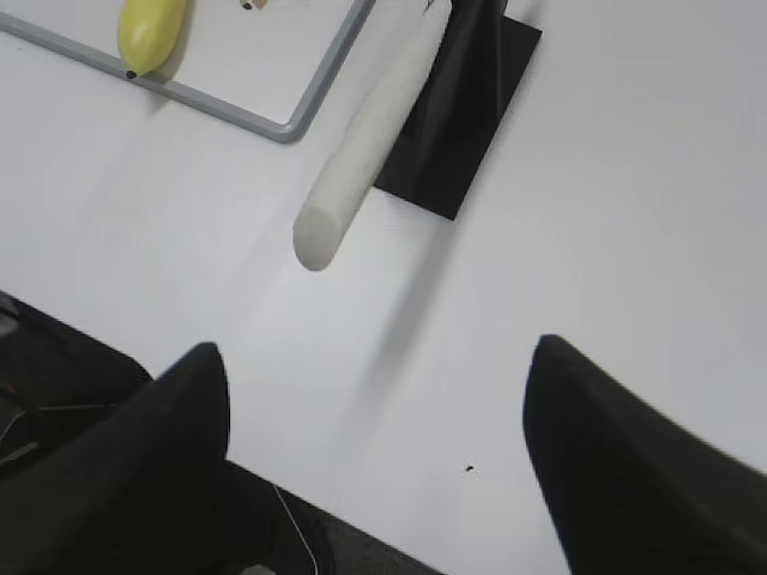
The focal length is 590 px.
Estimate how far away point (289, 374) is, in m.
0.34
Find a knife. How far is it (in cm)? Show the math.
Pixel: (366, 149)
Endpoints: (351, 121), (394, 143)
Apparent size = sqrt((394 - 351)^2 + (143 - 121)^2) = 48 px
True size ≈ 1.8 cm
Distance from the camera = focal length * true size / apparent size = 590 * 1.8 / 48 = 22.1 cm
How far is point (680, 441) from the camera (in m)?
0.08
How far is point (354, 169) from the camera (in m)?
0.22
